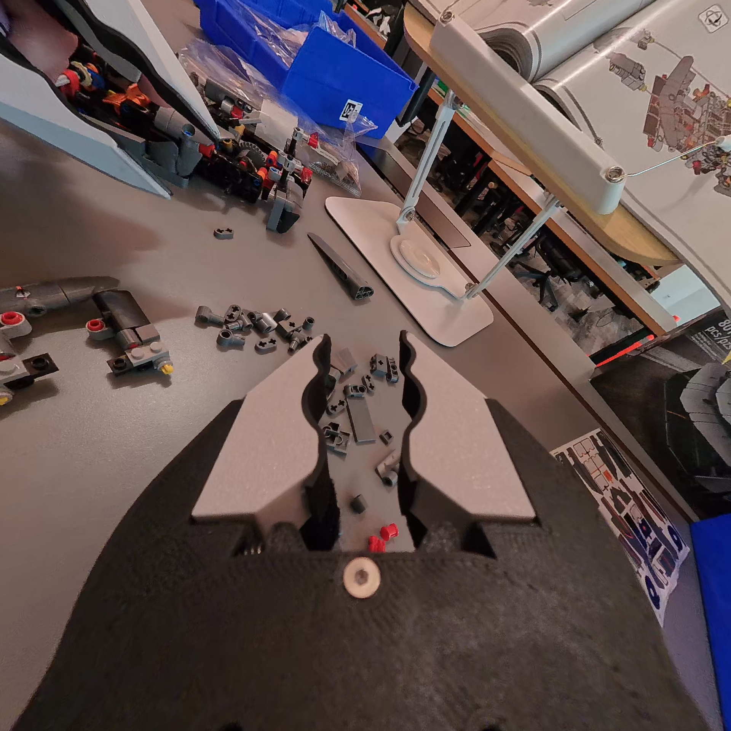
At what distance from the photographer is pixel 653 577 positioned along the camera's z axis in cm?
28.2

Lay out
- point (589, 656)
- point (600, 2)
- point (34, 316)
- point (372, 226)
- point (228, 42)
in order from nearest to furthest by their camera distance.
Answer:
1. point (589, 656)
2. point (34, 316)
3. point (600, 2)
4. point (372, 226)
5. point (228, 42)

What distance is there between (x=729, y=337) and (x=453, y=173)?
3.874 metres

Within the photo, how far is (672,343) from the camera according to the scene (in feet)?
1.328

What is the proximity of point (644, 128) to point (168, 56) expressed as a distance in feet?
0.984

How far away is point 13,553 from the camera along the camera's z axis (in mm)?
105

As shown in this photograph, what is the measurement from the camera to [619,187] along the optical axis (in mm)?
208

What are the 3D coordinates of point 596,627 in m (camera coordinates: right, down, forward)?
(0.036, 0.040, 0.047)

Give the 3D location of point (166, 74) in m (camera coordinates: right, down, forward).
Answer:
(-0.086, -0.126, 0.133)

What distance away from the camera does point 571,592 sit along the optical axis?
5.1 cm

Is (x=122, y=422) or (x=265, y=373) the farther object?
(x=265, y=373)

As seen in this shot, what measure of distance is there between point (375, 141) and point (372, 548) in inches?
26.55

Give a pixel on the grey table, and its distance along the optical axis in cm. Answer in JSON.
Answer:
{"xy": [118, 455], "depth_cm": 13.4}

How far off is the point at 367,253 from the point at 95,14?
24.0cm

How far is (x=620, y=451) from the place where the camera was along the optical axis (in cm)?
40.3

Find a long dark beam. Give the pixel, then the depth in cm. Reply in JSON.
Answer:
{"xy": [340, 269], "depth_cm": 28.3}

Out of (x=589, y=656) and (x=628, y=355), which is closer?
(x=589, y=656)

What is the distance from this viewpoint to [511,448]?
77 millimetres

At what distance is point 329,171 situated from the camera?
0.384 meters

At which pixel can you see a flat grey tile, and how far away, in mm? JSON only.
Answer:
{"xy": [362, 421], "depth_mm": 207}
